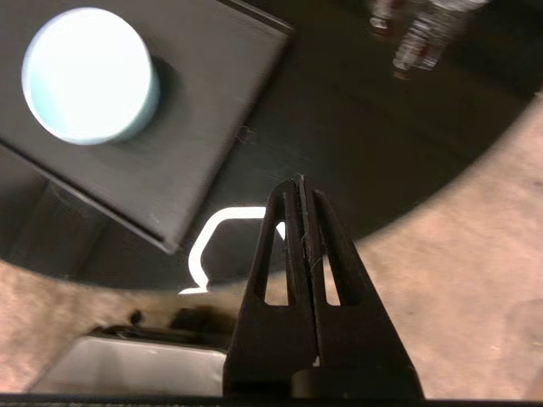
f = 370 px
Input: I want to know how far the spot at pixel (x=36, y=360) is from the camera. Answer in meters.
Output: 0.873
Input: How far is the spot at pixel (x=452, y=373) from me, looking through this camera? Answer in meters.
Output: 0.749
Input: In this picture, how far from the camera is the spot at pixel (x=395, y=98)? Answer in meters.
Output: 0.360
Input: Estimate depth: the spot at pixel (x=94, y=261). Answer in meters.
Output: 0.382
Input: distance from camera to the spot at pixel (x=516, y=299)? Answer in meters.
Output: 0.740
